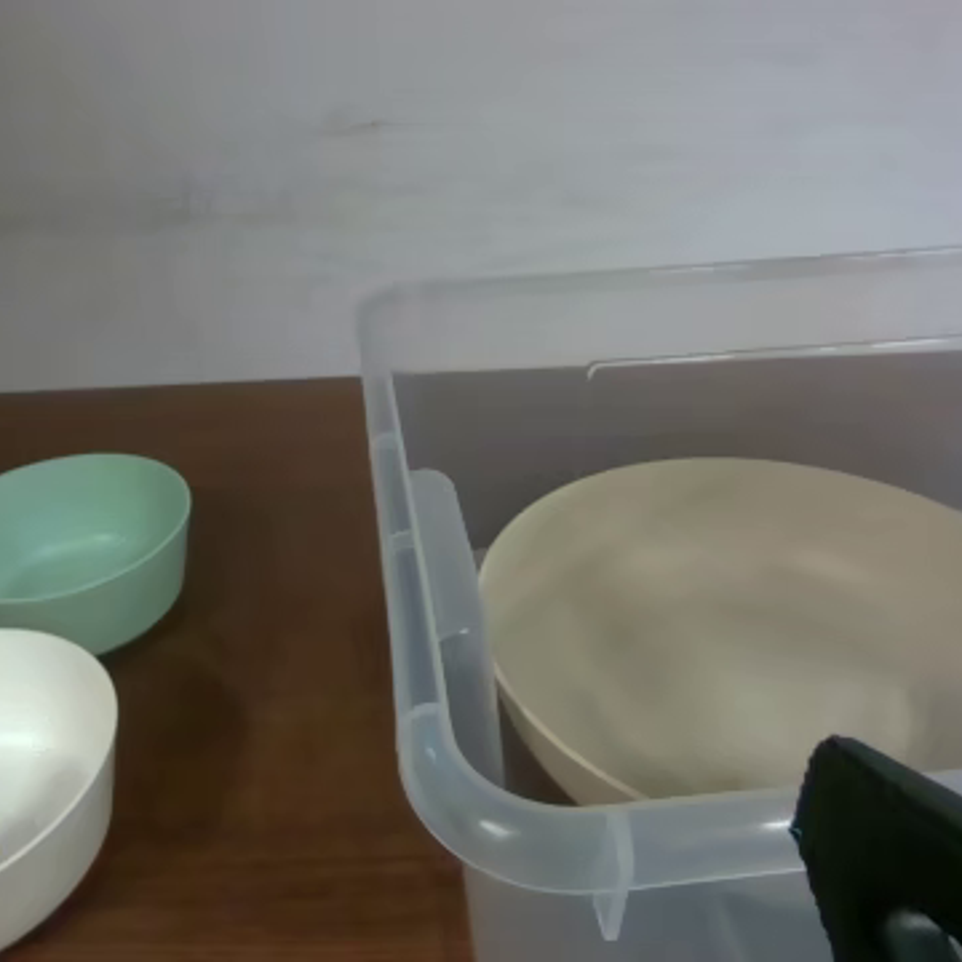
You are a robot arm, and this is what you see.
Q: Is the mint green bowl at (52, 551) on the right-hand or left-hand side of the container at (947, 372) in this picture?
A: Left.
Q: Would the fingertips end up short of the container at (947, 372) if the gripper moved forward exactly 10 cm? Write 1 for yes and 0 for no.
A: 1
